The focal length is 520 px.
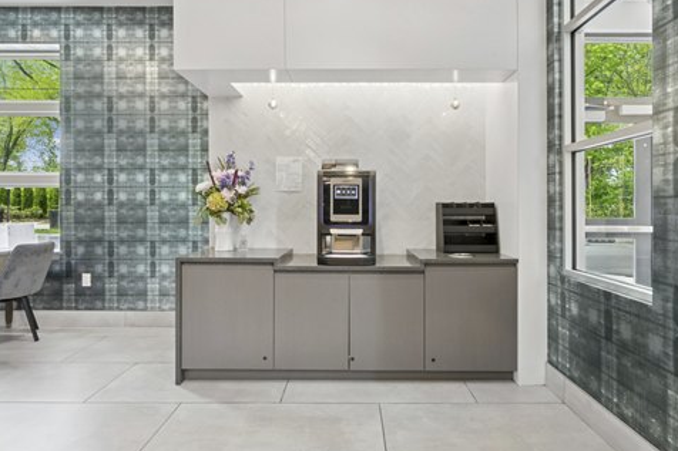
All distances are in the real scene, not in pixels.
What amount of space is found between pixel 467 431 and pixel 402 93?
2.48m

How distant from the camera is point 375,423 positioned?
276cm

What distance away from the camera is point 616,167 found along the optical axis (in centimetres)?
272

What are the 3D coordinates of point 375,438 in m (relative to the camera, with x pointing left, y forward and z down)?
(-0.18, 2.57, 1.04)

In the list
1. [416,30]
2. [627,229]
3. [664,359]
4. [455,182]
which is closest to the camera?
[664,359]

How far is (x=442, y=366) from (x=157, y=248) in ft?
9.61

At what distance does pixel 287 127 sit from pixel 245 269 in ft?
4.13

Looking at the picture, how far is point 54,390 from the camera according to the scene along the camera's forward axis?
3300 millimetres

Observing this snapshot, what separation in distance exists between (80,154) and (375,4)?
3.21 meters

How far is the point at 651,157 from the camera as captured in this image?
7.12 feet

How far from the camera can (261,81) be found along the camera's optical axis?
12.1ft

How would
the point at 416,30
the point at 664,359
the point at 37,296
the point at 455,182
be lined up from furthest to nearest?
the point at 37,296 → the point at 455,182 → the point at 416,30 → the point at 664,359

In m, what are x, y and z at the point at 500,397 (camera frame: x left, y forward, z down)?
(-0.96, 3.12, 1.03)

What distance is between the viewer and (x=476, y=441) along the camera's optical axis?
2536 mm

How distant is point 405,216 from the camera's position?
4.04 m

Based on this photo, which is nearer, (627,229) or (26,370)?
(627,229)

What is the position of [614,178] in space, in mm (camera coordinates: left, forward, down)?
(-1458, 2747, -249)

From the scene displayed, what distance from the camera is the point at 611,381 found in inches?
98.6

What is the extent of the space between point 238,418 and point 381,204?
1.91 metres

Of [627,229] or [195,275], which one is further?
[195,275]

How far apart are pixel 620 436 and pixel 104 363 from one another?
3342 millimetres

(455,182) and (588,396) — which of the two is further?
(455,182)

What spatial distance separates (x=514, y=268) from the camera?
3.34 m
